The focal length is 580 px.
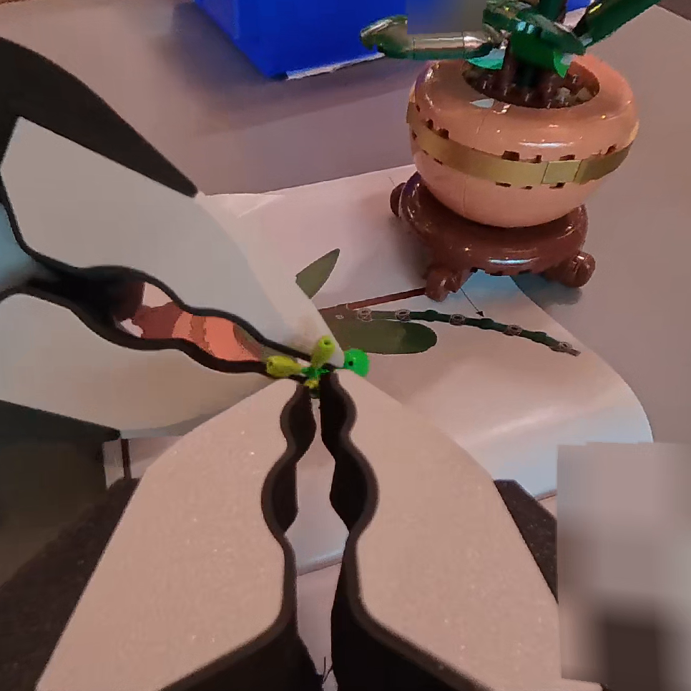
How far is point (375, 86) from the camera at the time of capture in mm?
389

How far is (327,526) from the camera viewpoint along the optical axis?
0.172 metres

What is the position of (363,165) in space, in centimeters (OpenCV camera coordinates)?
(0.9, -9.2, 32.4)

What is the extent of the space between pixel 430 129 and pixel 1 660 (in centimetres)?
20.3

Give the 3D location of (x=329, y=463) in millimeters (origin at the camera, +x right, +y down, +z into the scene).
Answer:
(-6, 40, 188)

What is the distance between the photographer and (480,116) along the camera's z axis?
0.206 m

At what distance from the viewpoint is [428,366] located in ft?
0.717

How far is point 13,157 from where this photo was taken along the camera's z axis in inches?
5.19

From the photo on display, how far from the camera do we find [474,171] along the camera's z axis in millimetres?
211

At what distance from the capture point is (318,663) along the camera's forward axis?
5.68 inches

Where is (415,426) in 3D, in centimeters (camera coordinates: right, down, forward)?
(1.3, 1.6, 10.6)

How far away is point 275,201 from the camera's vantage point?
294 mm

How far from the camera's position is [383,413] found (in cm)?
11.1
